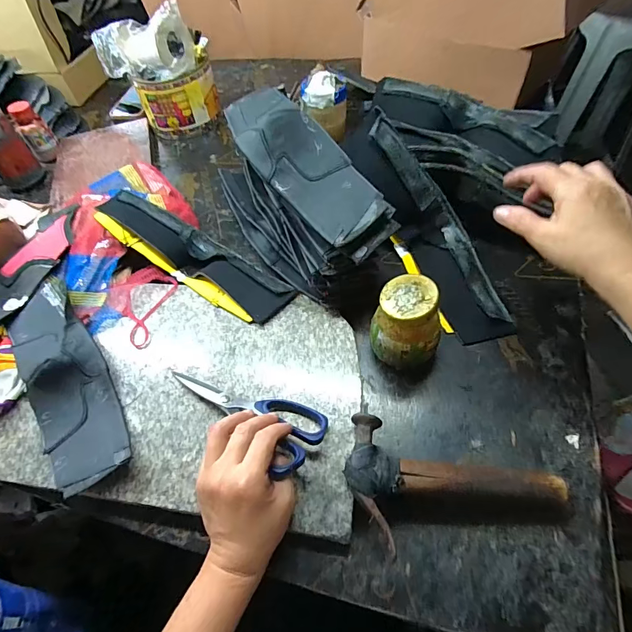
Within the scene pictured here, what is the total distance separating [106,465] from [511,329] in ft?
1.492

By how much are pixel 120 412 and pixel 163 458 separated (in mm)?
76

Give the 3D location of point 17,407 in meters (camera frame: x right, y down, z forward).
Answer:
(-0.341, 0.105, 0.411)

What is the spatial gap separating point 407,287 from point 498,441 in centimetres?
17.5

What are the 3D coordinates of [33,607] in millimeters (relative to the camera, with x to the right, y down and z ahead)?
(-323, 333, 395)

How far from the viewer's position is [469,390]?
1.347 ft

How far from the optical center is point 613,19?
129.8cm

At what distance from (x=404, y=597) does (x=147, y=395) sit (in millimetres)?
319

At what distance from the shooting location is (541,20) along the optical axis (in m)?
0.590

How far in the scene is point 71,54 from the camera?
85.1 centimetres

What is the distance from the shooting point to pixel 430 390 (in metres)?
0.417

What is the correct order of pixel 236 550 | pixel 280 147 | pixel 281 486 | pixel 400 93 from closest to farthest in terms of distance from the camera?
pixel 236 550 → pixel 281 486 → pixel 280 147 → pixel 400 93

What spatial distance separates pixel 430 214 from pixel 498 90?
1.095 feet

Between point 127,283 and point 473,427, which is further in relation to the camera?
point 127,283

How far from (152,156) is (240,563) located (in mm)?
702

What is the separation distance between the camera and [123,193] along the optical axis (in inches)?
21.93

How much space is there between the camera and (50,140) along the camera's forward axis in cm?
74.0

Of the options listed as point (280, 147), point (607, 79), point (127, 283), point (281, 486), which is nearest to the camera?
point (281, 486)

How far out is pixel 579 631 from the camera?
284 millimetres

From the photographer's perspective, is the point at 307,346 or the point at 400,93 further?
the point at 400,93

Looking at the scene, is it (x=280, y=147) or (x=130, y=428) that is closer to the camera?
(x=130, y=428)

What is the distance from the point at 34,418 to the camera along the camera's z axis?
40.3 centimetres

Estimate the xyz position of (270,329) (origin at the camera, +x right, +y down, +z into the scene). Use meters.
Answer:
(-0.056, 0.018, 0.457)
